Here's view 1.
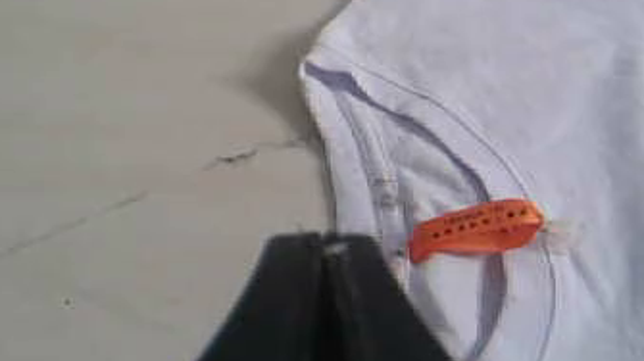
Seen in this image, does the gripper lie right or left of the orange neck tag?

left

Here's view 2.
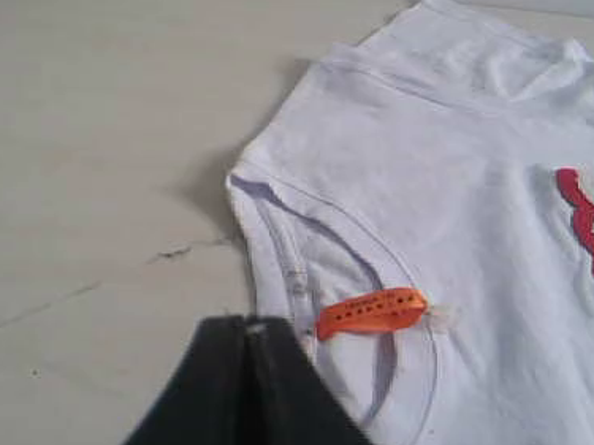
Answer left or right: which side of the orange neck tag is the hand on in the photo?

left

